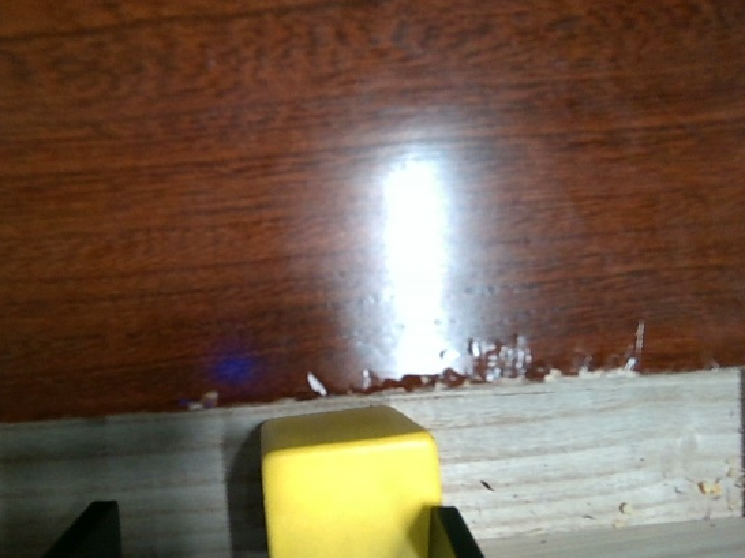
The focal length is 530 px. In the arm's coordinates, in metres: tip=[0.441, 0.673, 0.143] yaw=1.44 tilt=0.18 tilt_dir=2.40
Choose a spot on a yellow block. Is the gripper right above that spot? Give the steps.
Yellow block: at (352, 480)
Spot straight below the gripper: (279, 519)
Error right in the image ≈ 0.020 m
Error up in the image ≈ 0.017 m
Image right, in the arm's axes = (cos(yaw), sin(yaw)) = (cos(1.44), sin(1.44)) = (0.130, 0.991)
Image up, in the arm's axes = (-sin(yaw), cos(yaw)) = (-0.991, 0.130)
Move = error right × image right + error up × image up = 0.020 × (0.130, 0.991) + 0.017 × (-0.991, 0.130) = (-0.014, 0.022) m
New position = tip + move = (0.441, 0.673) + (-0.014, 0.022) = (0.427, 0.695) m
Length of the move = √((-0.014)² + 0.022²) = 0.026 m
Lined up (within 0.02 m)? 0.026 ≥ 0.02, so no
